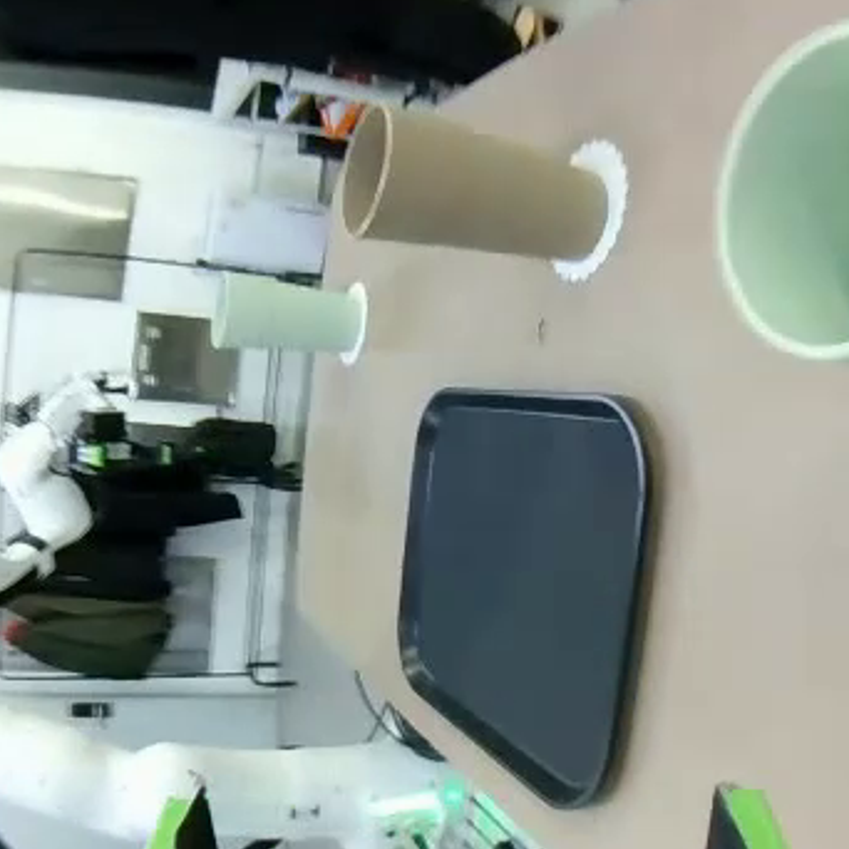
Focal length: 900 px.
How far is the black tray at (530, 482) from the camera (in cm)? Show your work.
Actual span ≈ 26.4 cm
Edge pixels: (507, 768), (538, 395)
Span in pixels = √((538 − 507)² + (768 − 395)²) = 374 px
Depth = focal length × actual span / span in pixels = 900 × 26.4 / 374 = 63.5 cm
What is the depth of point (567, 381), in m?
0.598
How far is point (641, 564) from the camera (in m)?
0.505
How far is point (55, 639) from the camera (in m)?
3.757
